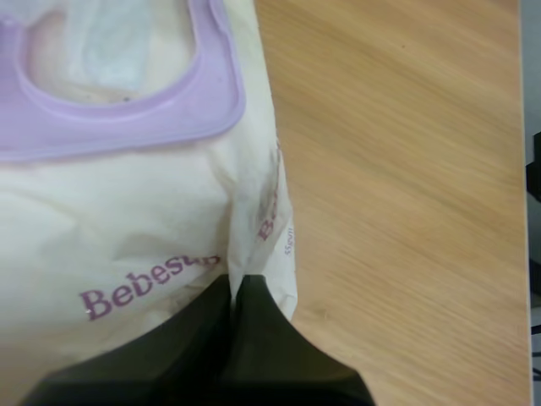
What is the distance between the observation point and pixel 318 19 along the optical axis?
269mm

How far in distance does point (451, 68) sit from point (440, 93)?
0.043 meters

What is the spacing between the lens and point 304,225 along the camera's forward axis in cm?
17.9

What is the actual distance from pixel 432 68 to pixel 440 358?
0.769 feet

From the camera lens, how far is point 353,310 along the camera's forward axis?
165mm

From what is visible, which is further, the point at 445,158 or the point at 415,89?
the point at 415,89

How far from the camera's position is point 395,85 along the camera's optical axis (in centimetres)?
25.8

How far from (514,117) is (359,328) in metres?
0.251

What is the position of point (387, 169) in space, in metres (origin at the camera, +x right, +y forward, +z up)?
(0.073, 0.215, 0.022)

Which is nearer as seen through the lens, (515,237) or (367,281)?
(367,281)

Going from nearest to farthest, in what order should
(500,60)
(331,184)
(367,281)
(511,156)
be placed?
1. (367,281)
2. (331,184)
3. (511,156)
4. (500,60)

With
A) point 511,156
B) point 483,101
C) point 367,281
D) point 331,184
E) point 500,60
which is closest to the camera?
point 367,281

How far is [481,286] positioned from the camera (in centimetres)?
19.4

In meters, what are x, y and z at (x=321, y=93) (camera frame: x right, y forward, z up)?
(0.031, 0.229, 0.076)

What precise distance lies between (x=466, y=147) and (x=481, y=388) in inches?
6.47

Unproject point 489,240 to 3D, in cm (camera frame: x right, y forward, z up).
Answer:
(13.9, 21.2, -2.5)

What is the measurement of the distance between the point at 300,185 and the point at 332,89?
0.290 ft

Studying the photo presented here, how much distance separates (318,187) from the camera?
19.2 centimetres

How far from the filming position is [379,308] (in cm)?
16.9

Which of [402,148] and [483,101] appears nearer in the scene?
[402,148]

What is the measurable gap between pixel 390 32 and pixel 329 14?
6.0cm

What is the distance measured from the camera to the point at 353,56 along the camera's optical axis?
26.0cm

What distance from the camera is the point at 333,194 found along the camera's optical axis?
19.3cm
